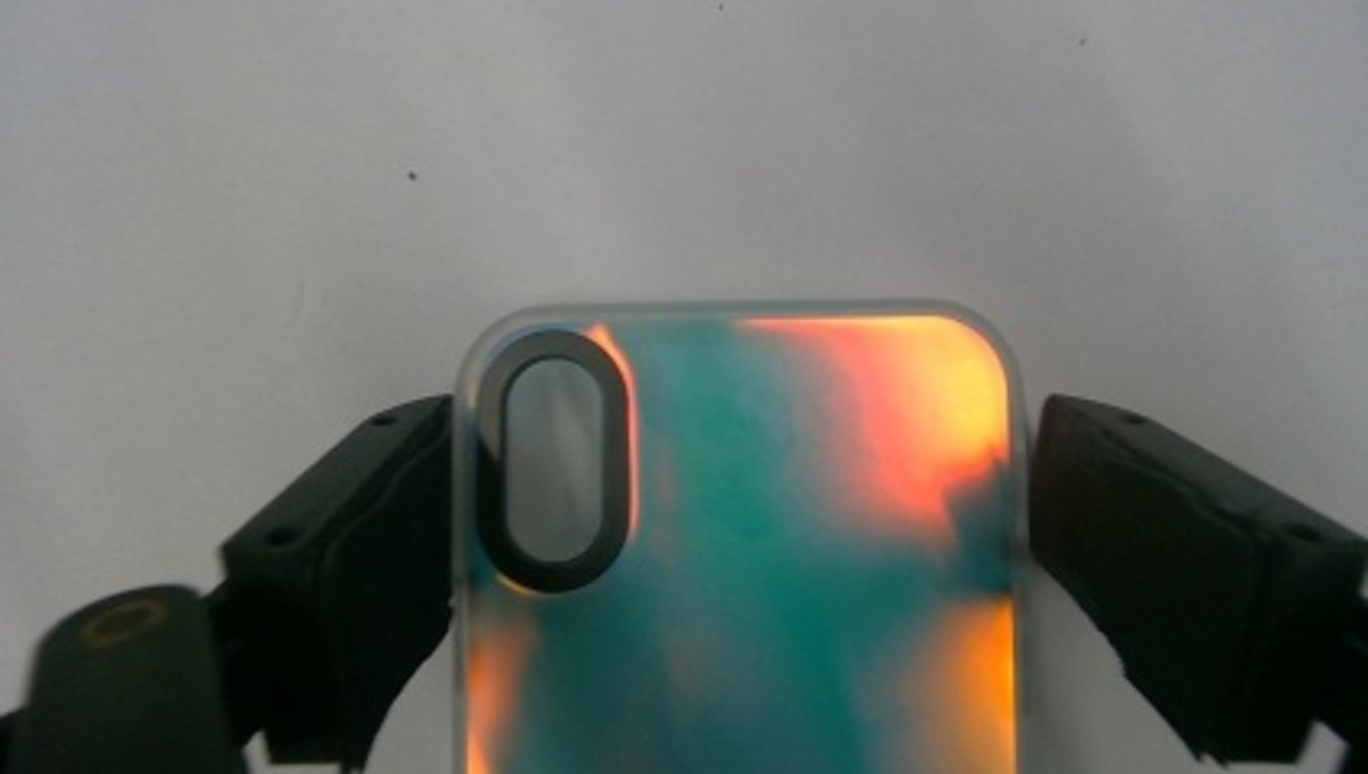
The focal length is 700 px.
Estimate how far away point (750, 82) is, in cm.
10.4
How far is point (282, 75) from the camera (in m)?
0.104
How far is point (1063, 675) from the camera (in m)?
0.102
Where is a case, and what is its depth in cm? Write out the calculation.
Location: (766, 633)
Endpoints: (459, 538), (1017, 538)
Size in pixels = 1017 - 459 = 558 px
True size ≈ 6.5 cm
Depth = focal length · true size / size in pixels = 700 · 6.5 / 558 = 8.2 cm
